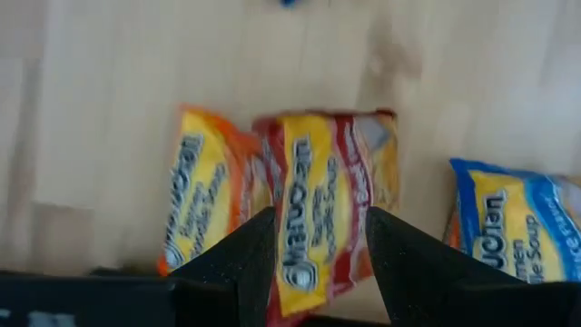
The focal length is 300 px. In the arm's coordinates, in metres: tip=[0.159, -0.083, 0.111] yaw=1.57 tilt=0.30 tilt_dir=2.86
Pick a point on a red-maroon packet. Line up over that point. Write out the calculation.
Red-maroon packet: at (317, 168)
Going straight down, the gripper lands at: (300, 190)
Gap right in the picture ≈ 0.010 m
Gap up in the picture ≈ 0.014 m
Picture right, in the arm's axes = (cos(yaw), sin(yaw)) = (cos(1.57), sin(1.57)) = (0.001, 1.000)
Picture up, in the arm's axes = (-sin(yaw), cos(yaw)) = (-1.000, 0.001)
Move = gap right * picture right + gap up * picture up = 0.010 * (0.001, 1.000) + 0.014 * (-1.000, 0.001) = (-0.014, 0.010) m
New position = tip + move = (0.159, -0.083) + (-0.014, 0.010) = (0.145, -0.073) m
Distance to move = sqrt((-0.014)^2 + 0.010^2) = 0.017 m
Lined up to begin with (within 0.02 m)? 0.017 < 0.02, so yes
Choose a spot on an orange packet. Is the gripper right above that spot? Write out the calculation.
Orange packet: at (204, 204)
Going straight down, the gripper lands at: (300, 190)
Gap right in the picture ≈ -0.062 m
Gap up in the picture ≈ -0.011 m
Picture right, in the arm's axes = (cos(yaw), sin(yaw)) = (cos(1.57), sin(1.57)) = (0.001, 1.000)
Picture up, in the arm's axes = (-sin(yaw), cos(yaw)) = (-1.000, 0.001)
Move = gap right * picture right + gap up * picture up = -0.062 * (0.001, 1.000) + (-0.011) * (-1.000, 0.001) = (0.011, -0.062) m
New position = tip + move = (0.159, -0.083) + (0.011, -0.062) = (0.170, -0.145) m
Distance to move = sqrt(0.011^2 + (-0.062)^2) = 0.063 m
Lined up (within 0.02 m)? 0.063 >= 0.02, so no
